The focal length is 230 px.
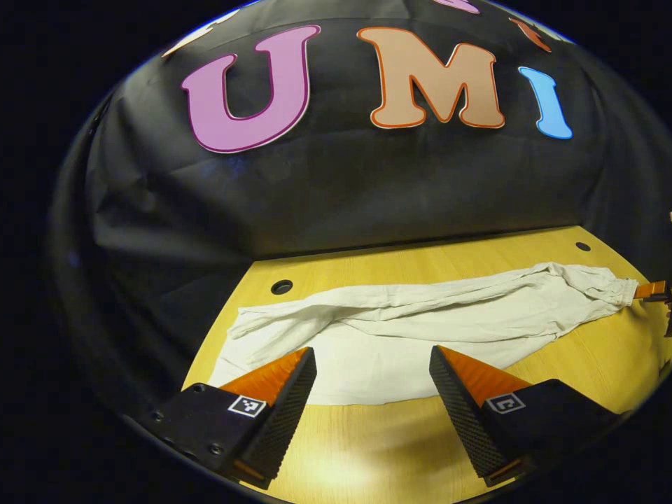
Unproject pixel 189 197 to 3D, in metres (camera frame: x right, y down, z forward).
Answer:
(-0.366, -0.150, 0.449)

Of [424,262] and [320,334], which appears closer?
[320,334]

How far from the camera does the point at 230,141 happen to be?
370mm

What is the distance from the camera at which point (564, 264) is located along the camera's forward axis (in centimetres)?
31.6

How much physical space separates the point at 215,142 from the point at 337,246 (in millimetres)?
402

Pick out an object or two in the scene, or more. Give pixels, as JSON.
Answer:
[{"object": "yellow wooden table", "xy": [372, 461]}]

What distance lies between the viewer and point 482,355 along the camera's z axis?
218 millimetres

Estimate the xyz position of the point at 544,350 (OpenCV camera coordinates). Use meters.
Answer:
(0.294, 0.165, 0.184)

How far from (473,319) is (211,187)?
1.965 feet

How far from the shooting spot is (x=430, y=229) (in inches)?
19.64

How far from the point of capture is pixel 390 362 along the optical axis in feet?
0.852

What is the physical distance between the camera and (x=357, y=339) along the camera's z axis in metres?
0.313

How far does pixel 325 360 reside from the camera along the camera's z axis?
0.941 ft

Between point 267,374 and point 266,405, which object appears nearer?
point 266,405

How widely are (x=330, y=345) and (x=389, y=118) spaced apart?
17.98 inches

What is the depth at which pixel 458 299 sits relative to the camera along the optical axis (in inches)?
12.86

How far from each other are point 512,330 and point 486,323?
0.044 metres
